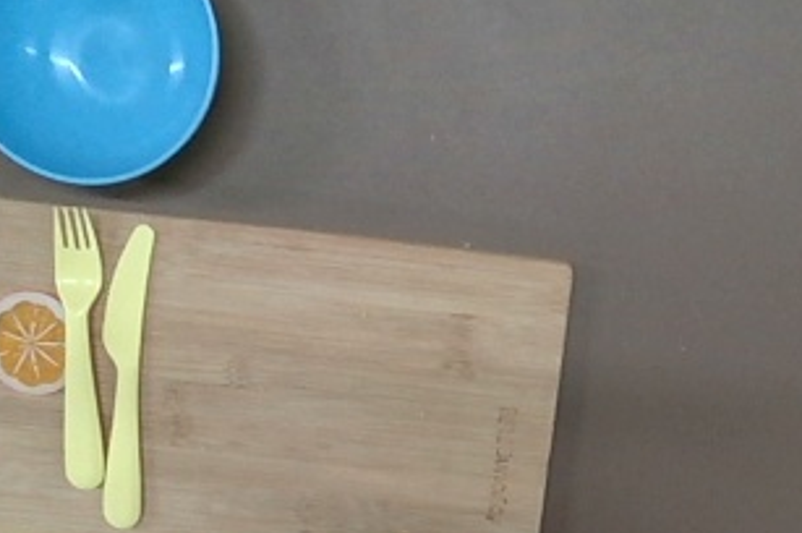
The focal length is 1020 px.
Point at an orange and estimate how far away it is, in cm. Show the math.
Position in the image: (22, 343)
Edge pixels: (22, 293), (22, 393)
Span in pixels = 393 - 293 = 100 px
Physical span ≈ 5.6 cm
Depth = focal length × physical span / span in pixels = 1020 × 5.6 / 100 = 57.1 cm
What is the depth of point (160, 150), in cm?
51.9
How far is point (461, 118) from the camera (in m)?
0.56
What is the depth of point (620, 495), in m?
0.59
